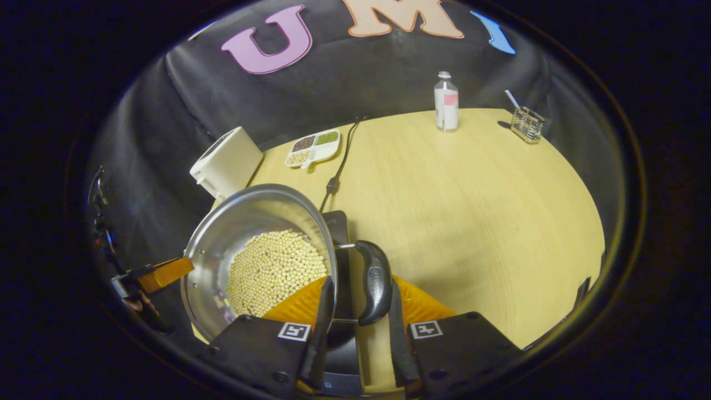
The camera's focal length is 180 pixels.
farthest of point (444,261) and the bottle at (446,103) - the bottle at (446,103)
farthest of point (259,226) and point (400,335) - point (259,226)
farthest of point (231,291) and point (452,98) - point (452,98)
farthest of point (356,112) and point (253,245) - point (356,112)
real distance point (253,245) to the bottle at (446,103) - 525 mm
